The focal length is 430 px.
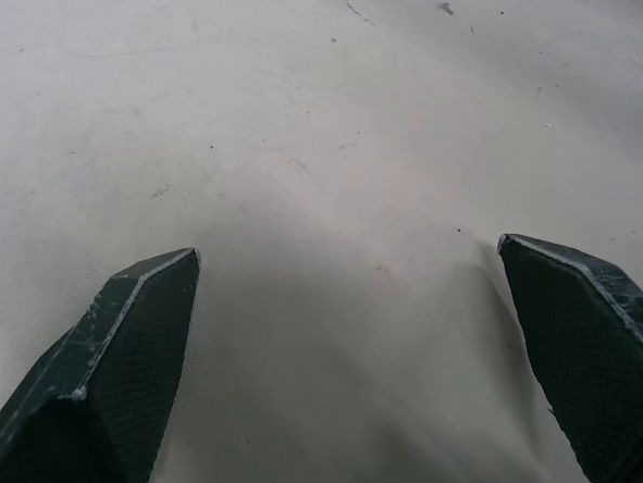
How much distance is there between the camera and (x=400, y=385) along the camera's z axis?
0.091m

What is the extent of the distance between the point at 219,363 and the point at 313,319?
0.023m

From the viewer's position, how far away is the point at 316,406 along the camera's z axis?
8.8cm

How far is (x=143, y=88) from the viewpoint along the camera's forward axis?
5.48 inches

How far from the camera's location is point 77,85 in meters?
0.139

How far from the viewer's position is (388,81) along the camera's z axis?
0.146 m

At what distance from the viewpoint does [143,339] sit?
0.230ft

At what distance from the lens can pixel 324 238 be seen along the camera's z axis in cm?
11.1

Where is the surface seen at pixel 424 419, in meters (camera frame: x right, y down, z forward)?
(0.021, 0.036, 0.088)

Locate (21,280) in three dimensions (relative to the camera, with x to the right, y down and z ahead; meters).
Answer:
(-0.073, 0.009, 0.102)

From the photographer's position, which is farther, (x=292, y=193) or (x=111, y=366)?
(x=292, y=193)

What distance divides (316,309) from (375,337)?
0.015 meters

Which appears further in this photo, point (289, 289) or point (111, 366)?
point (289, 289)

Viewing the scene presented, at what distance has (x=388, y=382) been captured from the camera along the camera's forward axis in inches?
3.60

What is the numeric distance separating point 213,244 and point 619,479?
3.64 inches

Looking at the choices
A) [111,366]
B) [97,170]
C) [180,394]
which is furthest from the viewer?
[97,170]

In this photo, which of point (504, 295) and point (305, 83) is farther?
point (305, 83)

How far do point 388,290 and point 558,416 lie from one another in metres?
0.042

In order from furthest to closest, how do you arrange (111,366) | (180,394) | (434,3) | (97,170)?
(434,3) → (97,170) → (180,394) → (111,366)

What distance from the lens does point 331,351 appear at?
3.73 inches

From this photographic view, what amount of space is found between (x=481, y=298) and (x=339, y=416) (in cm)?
4.4

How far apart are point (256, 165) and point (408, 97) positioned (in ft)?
0.187

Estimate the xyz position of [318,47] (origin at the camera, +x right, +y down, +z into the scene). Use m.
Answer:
(-0.001, -0.070, 0.154)
